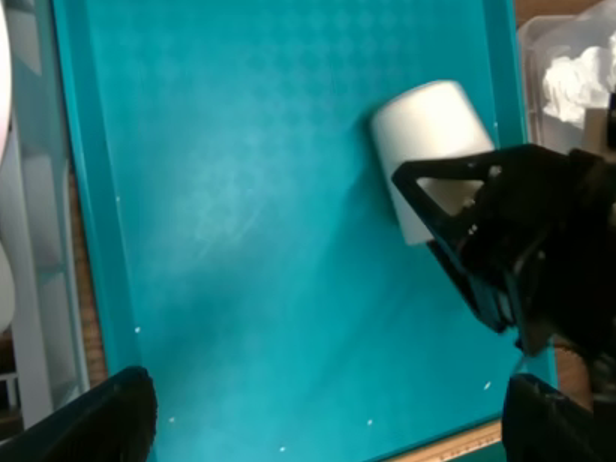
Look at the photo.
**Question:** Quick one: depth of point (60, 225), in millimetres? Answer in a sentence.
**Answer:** From the lens, point (60, 225) is about 230 mm away.

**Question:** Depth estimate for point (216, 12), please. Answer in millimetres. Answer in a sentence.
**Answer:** By my estimate, point (216, 12) is 296 mm from the camera.

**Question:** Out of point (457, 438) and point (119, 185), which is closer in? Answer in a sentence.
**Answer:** Out of point (457, 438) and point (119, 185), closest to the camera is point (119, 185).

